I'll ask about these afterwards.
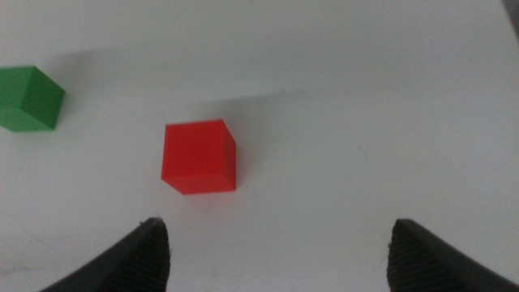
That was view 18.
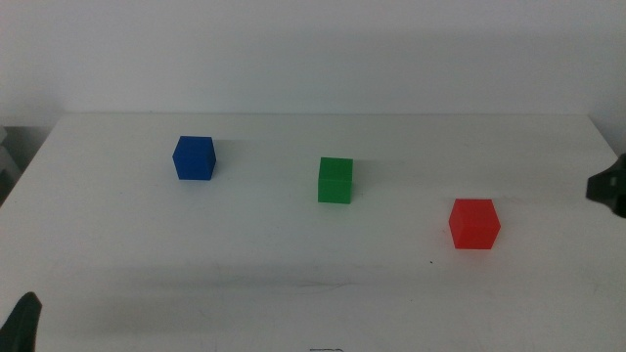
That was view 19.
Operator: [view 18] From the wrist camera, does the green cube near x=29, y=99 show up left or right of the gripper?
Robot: Left.
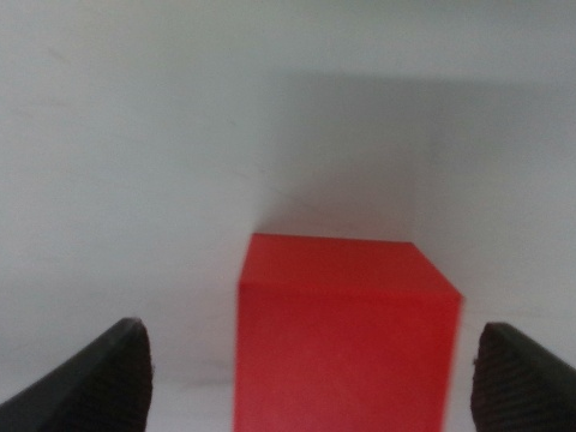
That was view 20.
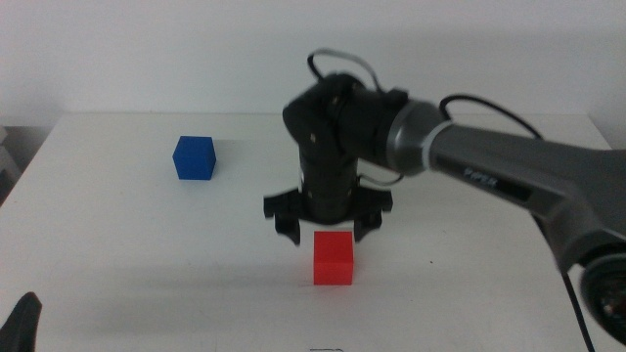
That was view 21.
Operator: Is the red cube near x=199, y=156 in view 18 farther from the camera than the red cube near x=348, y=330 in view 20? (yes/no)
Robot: Yes.
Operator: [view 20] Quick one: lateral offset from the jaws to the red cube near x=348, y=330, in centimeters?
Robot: Right by 0.8 centimetres.
